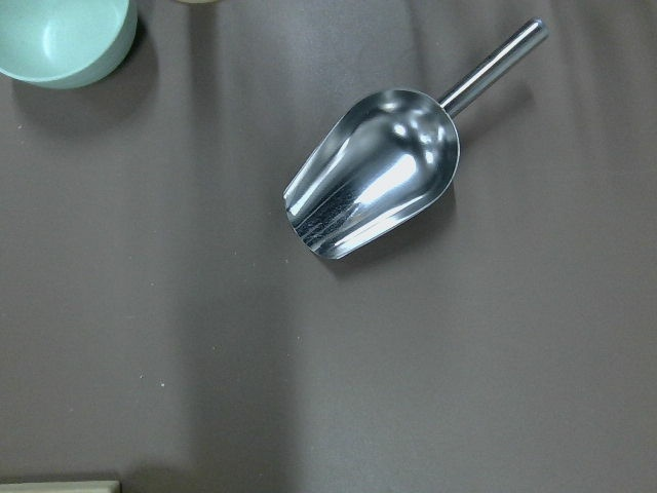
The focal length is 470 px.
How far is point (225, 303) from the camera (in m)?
0.391
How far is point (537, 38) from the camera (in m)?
0.341
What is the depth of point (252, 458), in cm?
37.6
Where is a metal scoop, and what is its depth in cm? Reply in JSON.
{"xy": [386, 161], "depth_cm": 36.4}
